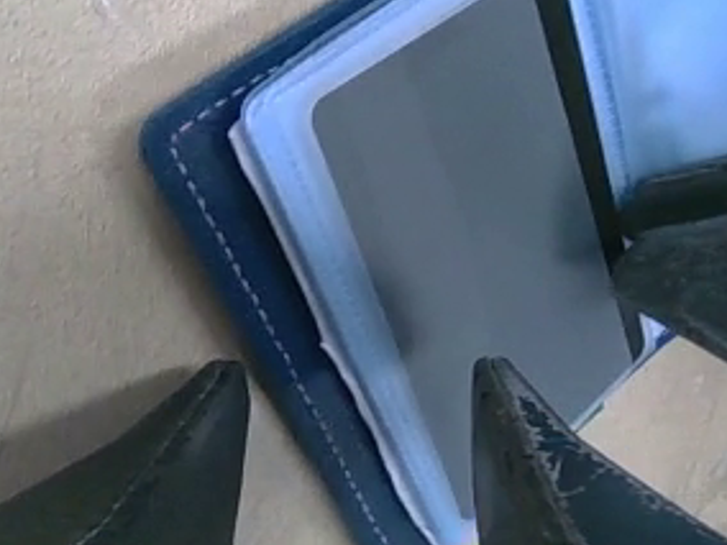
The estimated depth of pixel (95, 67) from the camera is 5.2 in.
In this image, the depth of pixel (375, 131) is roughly 5.8 in.
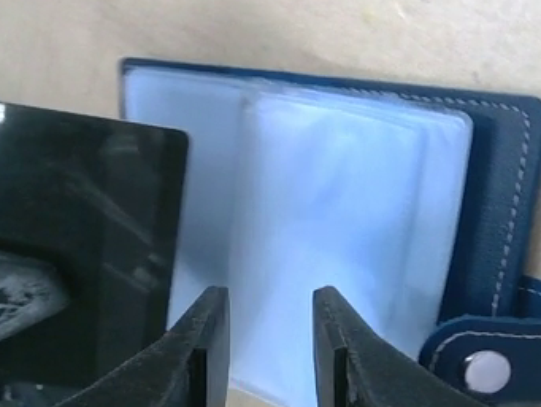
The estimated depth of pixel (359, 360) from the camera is 3.8 in.
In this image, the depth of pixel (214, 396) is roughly 4.4 in.
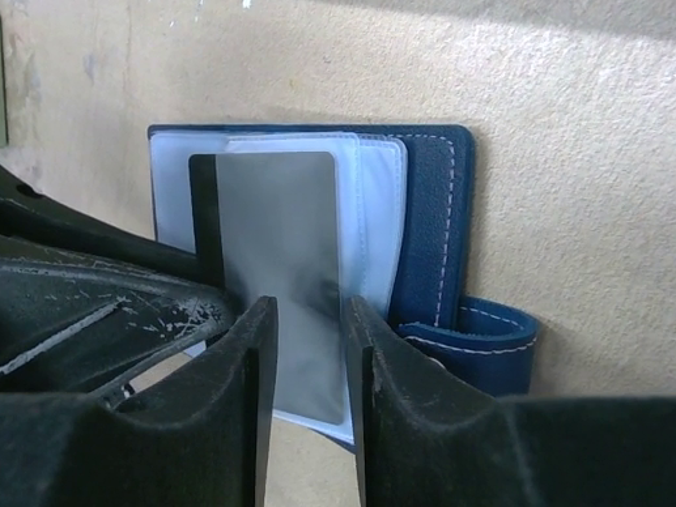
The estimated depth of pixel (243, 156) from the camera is 6.3 in.
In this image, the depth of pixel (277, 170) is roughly 6.1 in.
